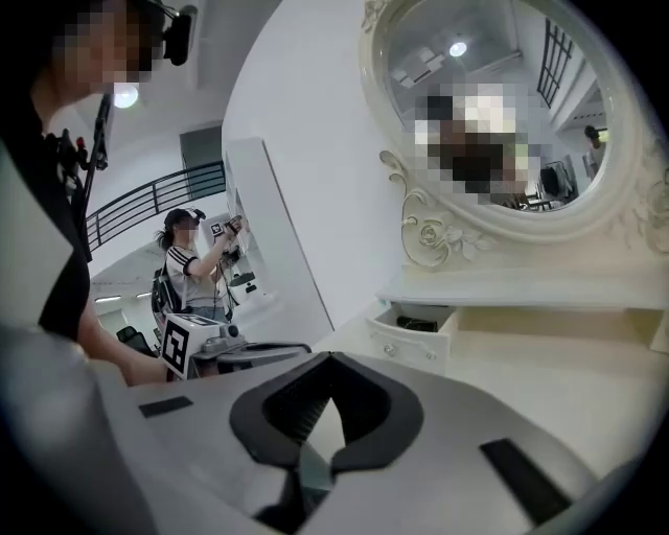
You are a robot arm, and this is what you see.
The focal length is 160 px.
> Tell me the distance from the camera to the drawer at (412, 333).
around 8.6 inches
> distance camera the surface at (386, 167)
around 13.2 inches
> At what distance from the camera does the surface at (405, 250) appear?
around 15.5 inches
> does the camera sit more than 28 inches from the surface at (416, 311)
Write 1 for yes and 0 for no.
0
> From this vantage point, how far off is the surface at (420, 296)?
around 11.0 inches
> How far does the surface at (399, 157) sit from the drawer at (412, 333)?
around 14.0 inches
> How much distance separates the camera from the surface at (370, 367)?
around 3.2 inches
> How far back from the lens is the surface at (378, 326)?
around 10.8 inches
